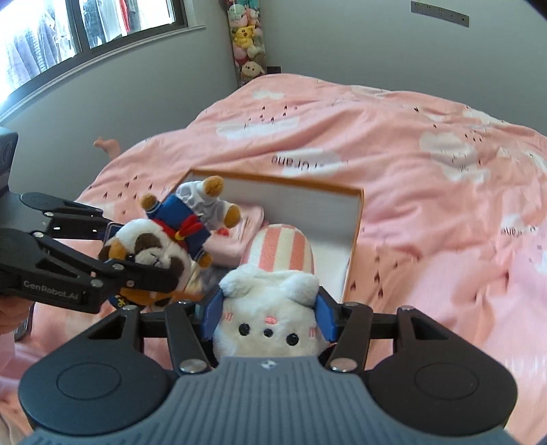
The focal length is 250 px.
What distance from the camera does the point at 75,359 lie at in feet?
0.155

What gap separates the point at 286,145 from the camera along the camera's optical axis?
1.814 feet

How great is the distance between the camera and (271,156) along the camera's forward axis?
551mm

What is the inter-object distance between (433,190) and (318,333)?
440 millimetres

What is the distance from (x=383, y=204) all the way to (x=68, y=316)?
21.94 inches

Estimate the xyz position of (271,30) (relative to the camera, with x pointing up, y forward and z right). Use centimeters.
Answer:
(162.9, 162.7, 2.5)

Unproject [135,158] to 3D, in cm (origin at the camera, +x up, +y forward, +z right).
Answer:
(19.3, 60.1, -35.2)

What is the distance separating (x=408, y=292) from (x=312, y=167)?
0.340 meters

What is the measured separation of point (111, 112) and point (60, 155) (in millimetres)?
394

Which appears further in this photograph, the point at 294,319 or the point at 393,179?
the point at 393,179

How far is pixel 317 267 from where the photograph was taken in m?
0.396

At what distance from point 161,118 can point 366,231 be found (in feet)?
5.248

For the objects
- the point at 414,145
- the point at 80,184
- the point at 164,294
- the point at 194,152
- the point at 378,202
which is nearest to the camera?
the point at 164,294

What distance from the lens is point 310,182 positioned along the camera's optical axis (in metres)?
0.363

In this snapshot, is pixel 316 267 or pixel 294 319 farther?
pixel 316 267

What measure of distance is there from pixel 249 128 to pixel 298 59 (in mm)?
1603

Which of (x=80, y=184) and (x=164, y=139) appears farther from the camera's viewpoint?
(x=80, y=184)

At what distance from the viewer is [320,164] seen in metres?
0.523

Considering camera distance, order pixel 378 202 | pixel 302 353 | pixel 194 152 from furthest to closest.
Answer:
pixel 194 152, pixel 378 202, pixel 302 353

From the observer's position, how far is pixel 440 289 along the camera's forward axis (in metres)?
0.236

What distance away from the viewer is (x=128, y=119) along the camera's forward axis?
131.0cm

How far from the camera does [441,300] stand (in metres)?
0.221

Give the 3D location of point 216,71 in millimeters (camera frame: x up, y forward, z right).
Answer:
(1272, 1745, -410)
